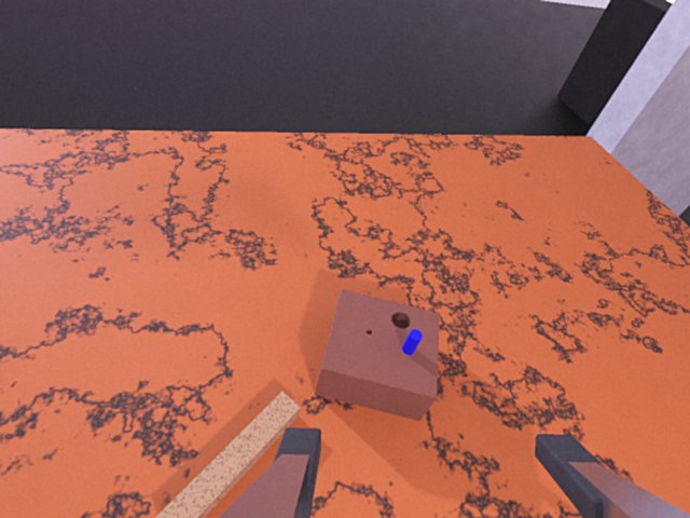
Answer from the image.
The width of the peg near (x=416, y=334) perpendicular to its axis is 0.008 m.
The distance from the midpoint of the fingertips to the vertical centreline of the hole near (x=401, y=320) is 0.135 m.
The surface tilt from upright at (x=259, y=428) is 90 degrees.
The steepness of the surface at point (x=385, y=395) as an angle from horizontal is 90 degrees.
